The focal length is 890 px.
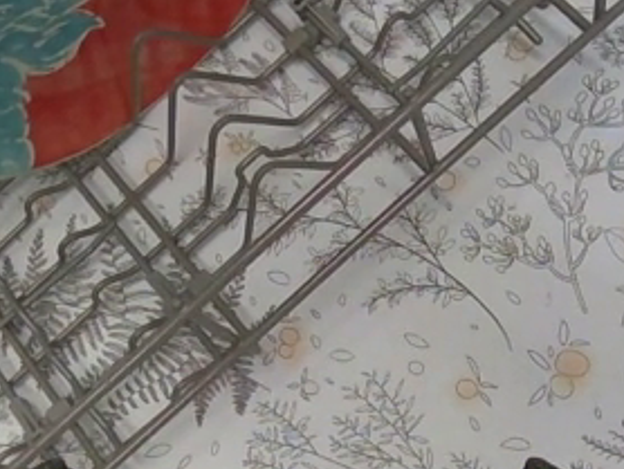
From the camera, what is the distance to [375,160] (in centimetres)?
39.3

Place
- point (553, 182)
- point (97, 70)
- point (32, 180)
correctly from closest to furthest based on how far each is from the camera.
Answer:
1. point (553, 182)
2. point (97, 70)
3. point (32, 180)

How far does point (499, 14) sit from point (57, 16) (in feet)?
0.607

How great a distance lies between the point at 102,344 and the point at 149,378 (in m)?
0.029

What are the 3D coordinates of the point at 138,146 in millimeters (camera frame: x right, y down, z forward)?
(-82, -40, 422)

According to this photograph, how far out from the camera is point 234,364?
378 mm

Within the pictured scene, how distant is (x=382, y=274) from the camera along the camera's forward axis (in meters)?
0.377

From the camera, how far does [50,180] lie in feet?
1.404

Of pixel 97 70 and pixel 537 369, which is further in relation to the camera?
pixel 97 70

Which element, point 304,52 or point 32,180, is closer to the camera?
point 304,52

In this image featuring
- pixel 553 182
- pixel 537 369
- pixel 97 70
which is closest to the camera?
pixel 537 369

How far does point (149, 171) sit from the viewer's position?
417 mm

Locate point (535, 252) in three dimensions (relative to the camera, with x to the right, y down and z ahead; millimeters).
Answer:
(91, 8, 364)

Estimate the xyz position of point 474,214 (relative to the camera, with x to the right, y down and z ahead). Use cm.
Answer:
(6.8, -0.8, 37.6)

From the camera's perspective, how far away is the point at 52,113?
1.287ft

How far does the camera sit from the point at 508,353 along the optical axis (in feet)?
1.162

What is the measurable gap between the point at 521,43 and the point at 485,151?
5.0 centimetres

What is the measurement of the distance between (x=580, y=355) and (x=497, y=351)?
32mm

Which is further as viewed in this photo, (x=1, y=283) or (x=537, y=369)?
(x=1, y=283)

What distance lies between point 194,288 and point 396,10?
0.154m

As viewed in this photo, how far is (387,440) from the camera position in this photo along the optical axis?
0.354m

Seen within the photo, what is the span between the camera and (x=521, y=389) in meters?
0.348

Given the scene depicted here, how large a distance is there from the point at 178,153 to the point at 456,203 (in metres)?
0.130
